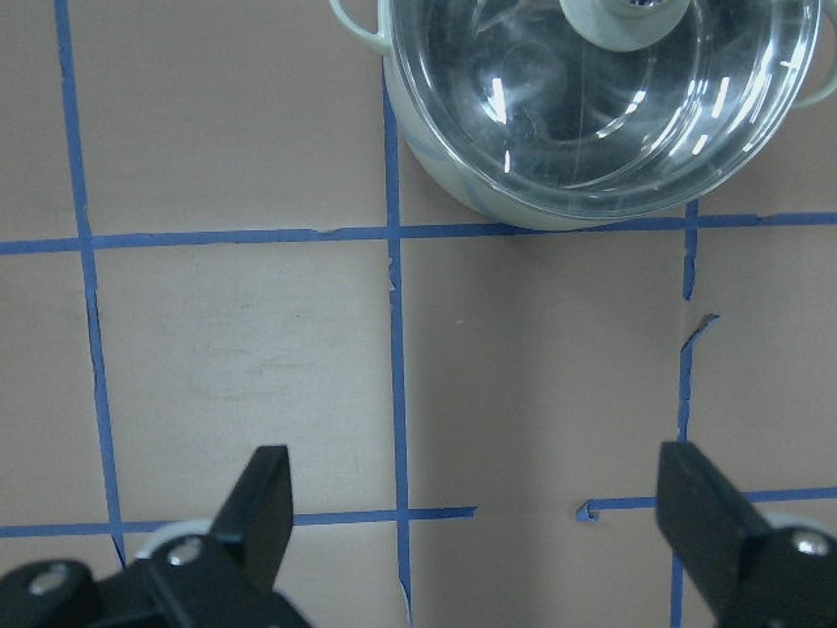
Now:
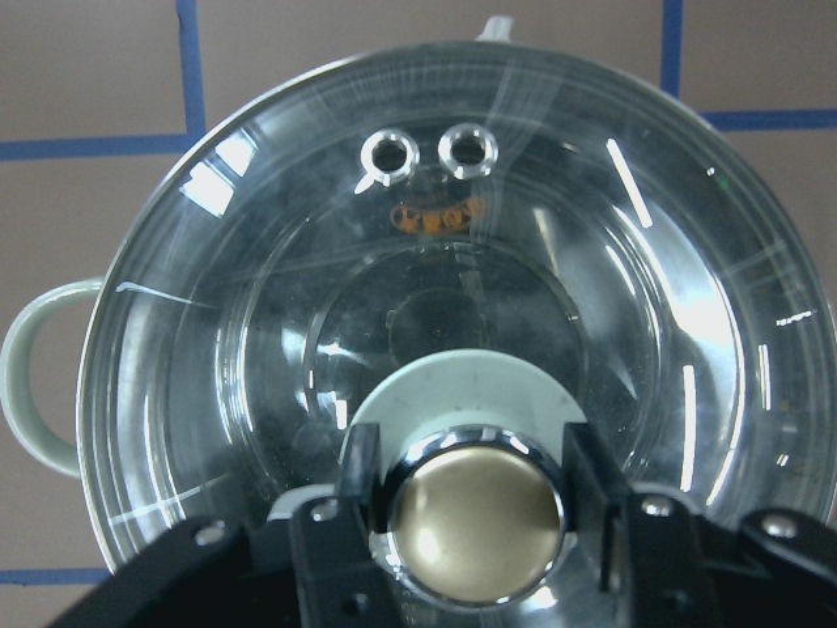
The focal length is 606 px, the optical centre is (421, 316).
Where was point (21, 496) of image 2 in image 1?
[260, 178]
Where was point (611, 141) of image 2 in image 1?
out of view
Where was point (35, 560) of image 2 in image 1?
[268, 224]
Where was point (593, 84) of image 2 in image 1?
out of view
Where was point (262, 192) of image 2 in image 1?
out of view
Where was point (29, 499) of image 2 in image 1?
[265, 180]
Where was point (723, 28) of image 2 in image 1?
out of view
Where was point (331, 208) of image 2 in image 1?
out of view
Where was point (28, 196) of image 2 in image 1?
out of view
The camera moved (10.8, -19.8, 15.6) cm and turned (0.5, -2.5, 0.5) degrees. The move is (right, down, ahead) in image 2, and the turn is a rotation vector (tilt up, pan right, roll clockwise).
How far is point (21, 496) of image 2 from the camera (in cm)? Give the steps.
Same point in image 1: (260, 178)
Lens distortion: small
Without the rotation = (260, 178) rotated by (-0.5, 2.5, -0.5) degrees = (287, 186)
Disparity in y = 186 - 496 = -310 px
Pixels from centre = 186 - 316 = -130 px
Depth = (focal length × move down - pixels from centre × move ahead) / disparity = (606 × (-19.8) - (-130) × 15.6) / (-310) = (-11998.8 - (-2028)) / (-310) = -9970.8 / (-310) = 32.2 cm
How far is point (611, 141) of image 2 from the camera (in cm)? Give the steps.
Same point in image 1: out of view, so can't triangulate
Estimated depth ≈ 18.1 cm
